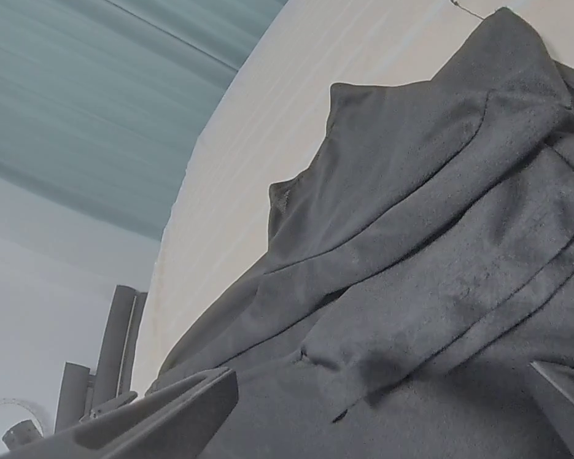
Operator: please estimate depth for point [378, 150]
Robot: 0.192 meters
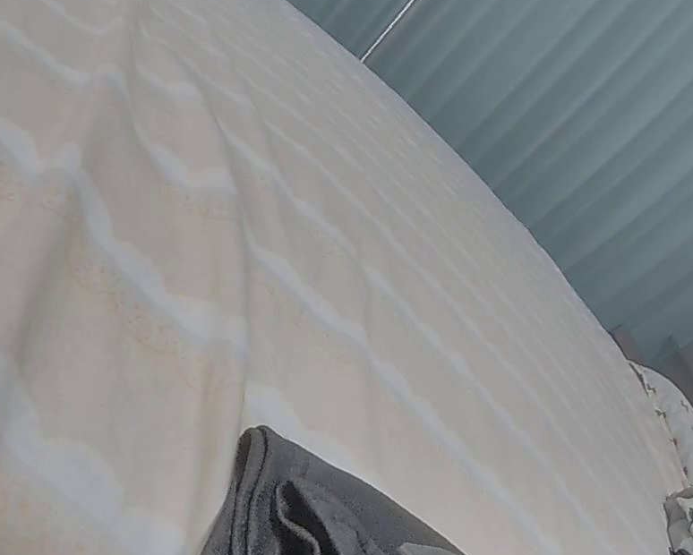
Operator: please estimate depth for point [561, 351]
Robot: 0.640 meters
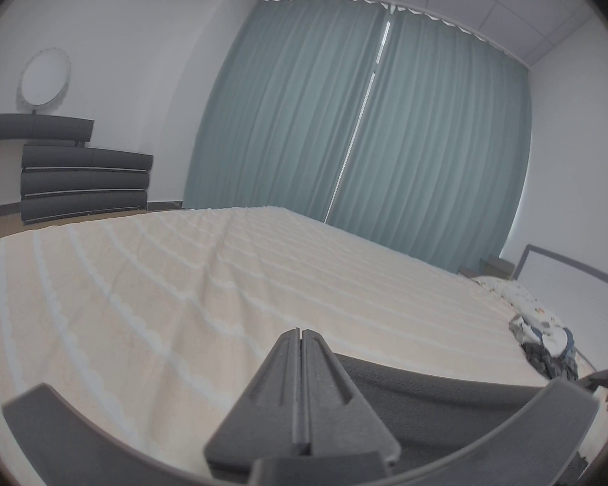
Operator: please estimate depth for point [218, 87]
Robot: 1.634 meters
